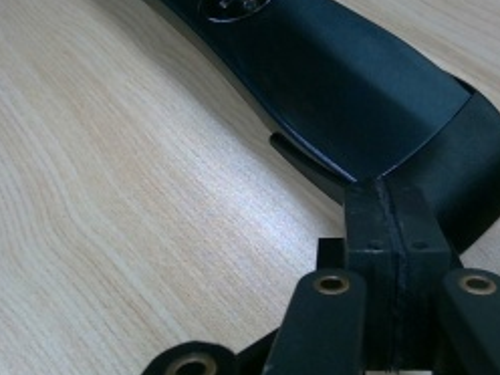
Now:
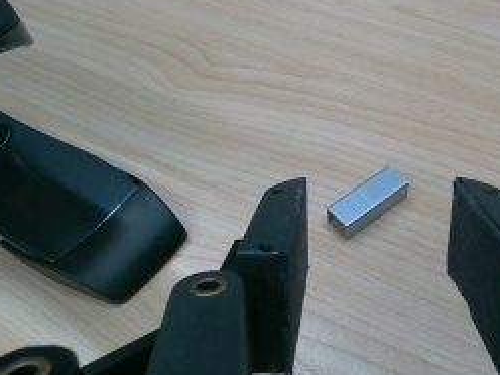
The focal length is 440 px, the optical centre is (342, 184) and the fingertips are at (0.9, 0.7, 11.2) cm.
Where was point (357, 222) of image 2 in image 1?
out of view
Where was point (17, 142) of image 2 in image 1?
out of view
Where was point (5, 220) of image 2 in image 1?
[282, 107]
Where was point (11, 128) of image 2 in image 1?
out of view
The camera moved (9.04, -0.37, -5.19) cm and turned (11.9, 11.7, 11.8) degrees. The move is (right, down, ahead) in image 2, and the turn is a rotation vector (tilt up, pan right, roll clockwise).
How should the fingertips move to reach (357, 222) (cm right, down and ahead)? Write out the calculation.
Match in image 1: out of view, so can't triangulate
Depth by eye ≈ 17.6 cm
Right of the camera = (x − centre x) × depth / focal length = (357 − 342) × 17.6 / 440 = 0.6 cm
Down from the camera = (y − centre y) × depth / focal length = (222 − 184) × 17.6 / 440 = 1.5 cm
From the fingertips = (right, down, depth) − fingertips = (0.6, 1.5, 17.6) − (0.9, 0.7, 11.2) = (-0.3, 0.8, 6.4) cm
Is that point where the fingertips would close? no
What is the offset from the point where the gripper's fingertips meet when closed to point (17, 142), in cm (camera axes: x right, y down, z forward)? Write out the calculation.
Match in image 1: out of view, so can't triangulate
Depth by eye ≈ 19.8 cm
Right of the camera ≈ -14.8 cm
Down from the camera ≈ -1.9 cm
From the fingertips = (right, down, depth) − fingertips = (-14.8, -1.9, 19.8) − (0.9, 0.7, 11.2) = (-15.7, -2.6, 8.6) cm
Is that point where the fingertips would close? no
